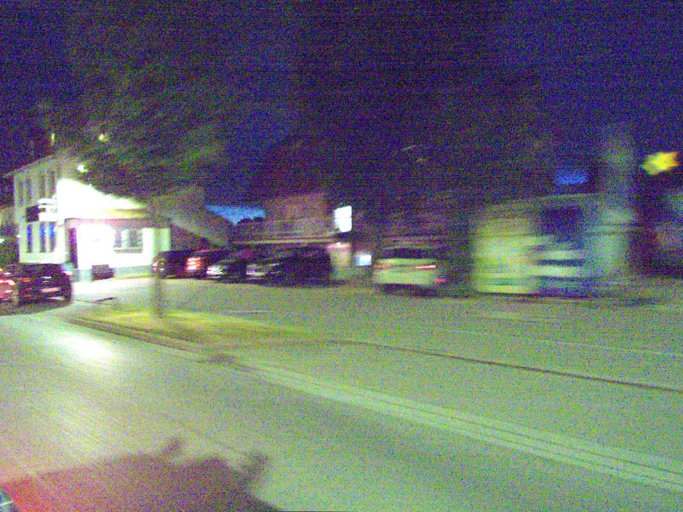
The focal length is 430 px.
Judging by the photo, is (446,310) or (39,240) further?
(39,240)

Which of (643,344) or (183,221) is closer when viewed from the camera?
(643,344)

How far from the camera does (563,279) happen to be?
9942 mm

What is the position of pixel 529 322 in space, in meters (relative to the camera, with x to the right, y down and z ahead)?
(3.27, 1.14, 7.75)

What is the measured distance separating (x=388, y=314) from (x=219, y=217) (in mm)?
25134

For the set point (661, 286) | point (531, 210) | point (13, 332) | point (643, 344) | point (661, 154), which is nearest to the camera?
point (643, 344)

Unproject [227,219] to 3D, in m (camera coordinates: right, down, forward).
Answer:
(-8.75, -2.74, 32.11)

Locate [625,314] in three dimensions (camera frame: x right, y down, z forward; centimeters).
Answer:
(517, 103, 823)

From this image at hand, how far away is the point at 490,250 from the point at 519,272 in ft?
2.70

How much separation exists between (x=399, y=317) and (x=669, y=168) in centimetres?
4299

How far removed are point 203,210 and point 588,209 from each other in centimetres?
2612

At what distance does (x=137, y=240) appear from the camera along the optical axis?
2550cm

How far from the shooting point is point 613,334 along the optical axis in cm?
682

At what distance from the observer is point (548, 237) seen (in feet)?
33.1

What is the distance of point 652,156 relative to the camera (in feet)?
139

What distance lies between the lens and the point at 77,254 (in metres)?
23.8

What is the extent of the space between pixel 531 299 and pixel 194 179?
8217 mm

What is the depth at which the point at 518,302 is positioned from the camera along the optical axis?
10.1 metres

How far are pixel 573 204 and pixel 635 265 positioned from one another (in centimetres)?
657

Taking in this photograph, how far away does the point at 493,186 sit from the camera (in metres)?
10.7

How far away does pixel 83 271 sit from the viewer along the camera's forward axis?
22904 millimetres

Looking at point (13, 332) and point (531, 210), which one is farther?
point (531, 210)

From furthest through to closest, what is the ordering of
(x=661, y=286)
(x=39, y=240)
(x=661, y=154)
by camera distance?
(x=661, y=154) > (x=39, y=240) > (x=661, y=286)
